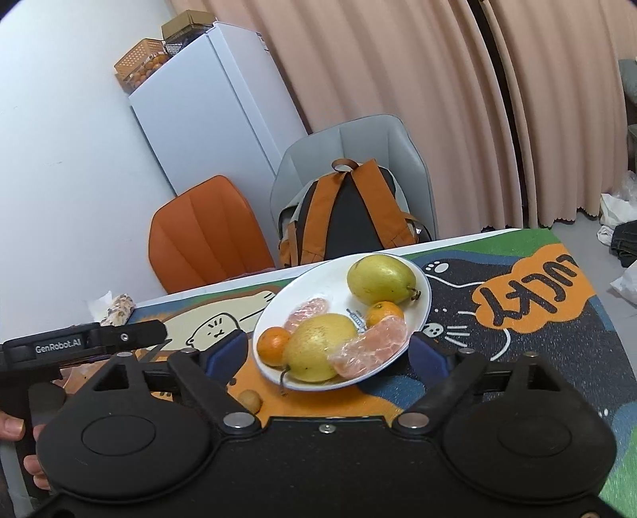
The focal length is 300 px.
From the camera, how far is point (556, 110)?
3.137 feet

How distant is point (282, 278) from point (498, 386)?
0.441m

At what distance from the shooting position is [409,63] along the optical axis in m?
1.066

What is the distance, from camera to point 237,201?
1012 mm

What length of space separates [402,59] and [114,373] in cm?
141.9

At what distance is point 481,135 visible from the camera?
1169mm

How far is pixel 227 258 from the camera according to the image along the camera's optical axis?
111.1cm

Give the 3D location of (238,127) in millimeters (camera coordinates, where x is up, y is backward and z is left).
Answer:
(491, -963, 321)

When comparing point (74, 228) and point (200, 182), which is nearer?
point (74, 228)

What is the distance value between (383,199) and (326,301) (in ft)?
1.158

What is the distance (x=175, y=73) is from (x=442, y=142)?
1.203 meters

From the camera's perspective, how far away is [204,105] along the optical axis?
3.032 feet

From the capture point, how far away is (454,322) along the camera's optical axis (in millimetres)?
285

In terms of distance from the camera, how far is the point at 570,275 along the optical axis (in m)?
0.252

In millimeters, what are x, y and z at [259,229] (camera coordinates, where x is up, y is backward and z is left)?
(120, -1036, 242)

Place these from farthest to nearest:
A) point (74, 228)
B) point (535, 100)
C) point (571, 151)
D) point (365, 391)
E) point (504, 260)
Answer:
1. point (571, 151)
2. point (535, 100)
3. point (74, 228)
4. point (504, 260)
5. point (365, 391)

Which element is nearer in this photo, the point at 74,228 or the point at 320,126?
the point at 74,228

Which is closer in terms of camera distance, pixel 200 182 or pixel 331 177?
pixel 331 177

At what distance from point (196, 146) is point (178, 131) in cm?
10.8

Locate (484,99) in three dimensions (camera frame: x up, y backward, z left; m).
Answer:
(0.745, -1.064, -0.717)

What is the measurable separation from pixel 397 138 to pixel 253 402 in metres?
0.648

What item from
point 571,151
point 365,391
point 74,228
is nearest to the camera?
point 365,391

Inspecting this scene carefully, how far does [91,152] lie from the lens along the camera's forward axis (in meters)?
0.794
